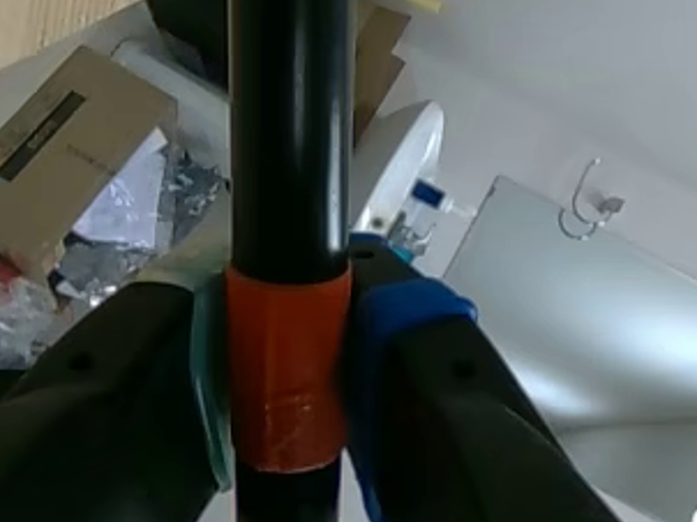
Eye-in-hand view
What's the depth to the surface at x=372, y=308?

The surface at x=372, y=308 sits about 0.10 m away.

What distance separates the surface at x=365, y=377 from the camera?

The depth is 0.10 m.

Which has the larger distance to the camera, the surface at x=649, y=262 or the surface at x=241, y=345?

I'd go with the surface at x=649, y=262.

Give me the depth of the surface at x=608, y=257.

2.40 m or so.

Of the surface at x=633, y=28 and the surface at x=541, y=273, which has the smaller depth?

the surface at x=633, y=28

Kindly provide the distance between the surface at x=241, y=345 and the surface at x=633, y=28.

They're about 2.01 m apart.

